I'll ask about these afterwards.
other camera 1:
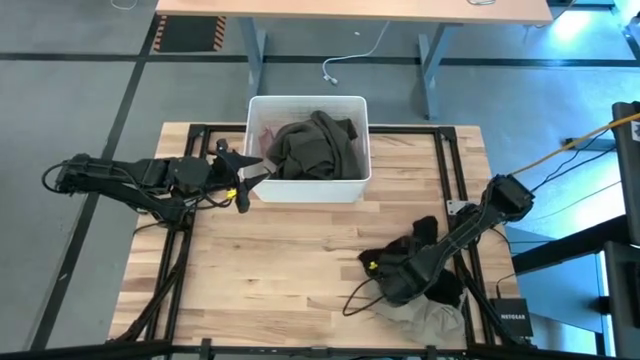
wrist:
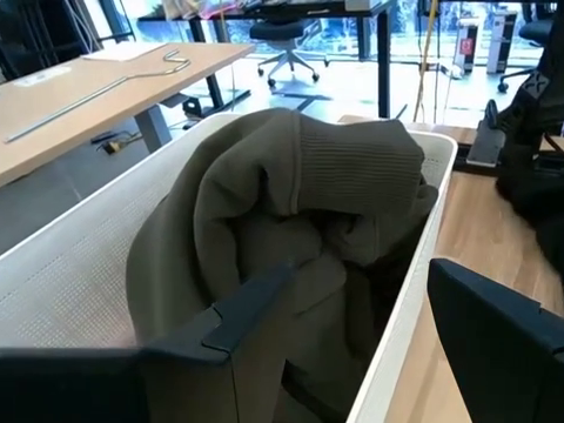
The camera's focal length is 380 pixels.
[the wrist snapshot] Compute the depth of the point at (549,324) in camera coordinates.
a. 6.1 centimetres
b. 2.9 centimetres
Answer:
a. 6.1 centimetres
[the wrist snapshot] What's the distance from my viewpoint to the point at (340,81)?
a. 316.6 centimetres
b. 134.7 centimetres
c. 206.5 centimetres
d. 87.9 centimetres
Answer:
a. 316.6 centimetres
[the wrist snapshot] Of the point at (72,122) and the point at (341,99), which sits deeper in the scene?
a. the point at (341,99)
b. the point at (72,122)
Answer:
a. the point at (341,99)
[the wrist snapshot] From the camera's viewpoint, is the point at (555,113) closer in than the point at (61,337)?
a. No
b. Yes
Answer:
a. No
